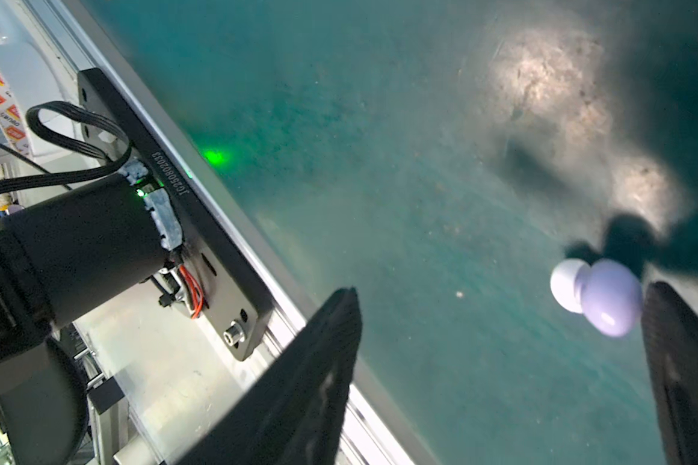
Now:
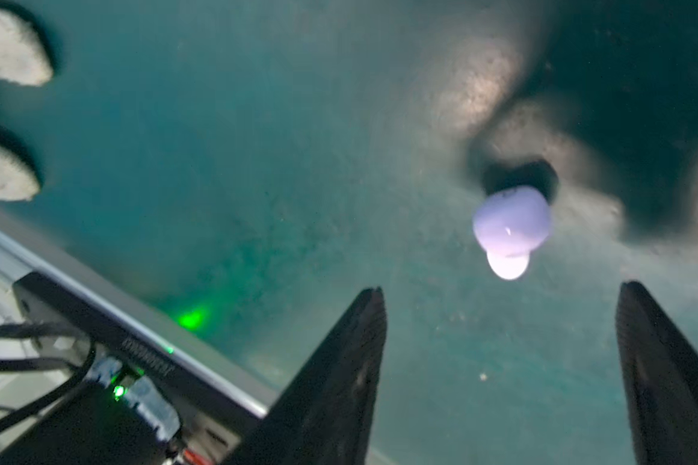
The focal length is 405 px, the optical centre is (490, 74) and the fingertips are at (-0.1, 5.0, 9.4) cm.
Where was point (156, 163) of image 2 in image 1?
out of view
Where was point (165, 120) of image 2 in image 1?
out of view
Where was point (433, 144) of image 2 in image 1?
[479, 47]
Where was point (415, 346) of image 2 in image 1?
[403, 243]
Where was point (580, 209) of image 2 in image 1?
[612, 159]
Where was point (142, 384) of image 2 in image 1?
[159, 195]
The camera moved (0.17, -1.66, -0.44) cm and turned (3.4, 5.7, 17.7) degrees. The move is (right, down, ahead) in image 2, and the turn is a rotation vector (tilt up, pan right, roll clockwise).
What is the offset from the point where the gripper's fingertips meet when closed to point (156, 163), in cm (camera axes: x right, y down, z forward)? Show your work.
Same point in image 1: out of view, so can't triangulate
Depth ≈ 16.6 cm
Right of the camera = (x - centre x) * depth / focal length = (156 - 490) * 16.6 / 405 = -13.7 cm
Down from the camera = (y - centre y) * depth / focal length = (163 - 74) * 16.6 / 405 = 3.6 cm
From the fingertips = (right, down, depth) - fingertips = (-13.7, 3.6, 16.6) - (-0.1, 5.0, 9.4) = (-13.6, -1.4, 7.2) cm
Between the fingers? no
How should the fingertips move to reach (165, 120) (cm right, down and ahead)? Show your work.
Same point in image 1: out of view, so can't triangulate
Depth ≈ 15.4 cm
Right of the camera = (x - centre x) * depth / focal length = (165 - 490) * 15.4 / 405 = -12.4 cm
Down from the camera = (y - centre y) * depth / focal length = (120 - 74) * 15.4 / 405 = 1.7 cm
From the fingertips = (right, down, depth) - fingertips = (-12.4, 1.7, 15.4) - (-0.1, 5.0, 9.4) = (-12.3, -3.3, 6.0) cm
Between the fingers? no
